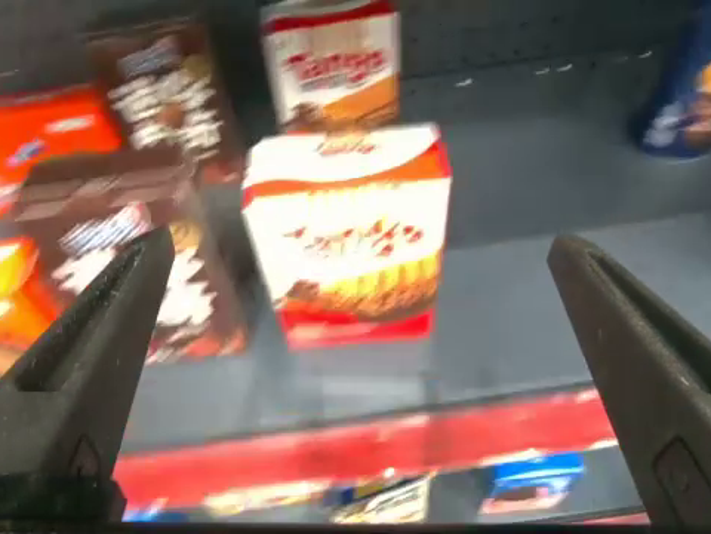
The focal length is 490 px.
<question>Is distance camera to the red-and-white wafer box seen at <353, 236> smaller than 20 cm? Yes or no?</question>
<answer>No</answer>
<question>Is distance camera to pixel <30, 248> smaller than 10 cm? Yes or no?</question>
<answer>No</answer>
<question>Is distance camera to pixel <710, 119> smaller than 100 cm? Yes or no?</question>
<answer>Yes</answer>
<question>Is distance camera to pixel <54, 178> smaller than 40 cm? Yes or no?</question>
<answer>Yes</answer>
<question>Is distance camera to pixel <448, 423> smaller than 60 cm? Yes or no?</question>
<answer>Yes</answer>
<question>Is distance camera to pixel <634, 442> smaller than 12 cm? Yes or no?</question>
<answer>Yes</answer>
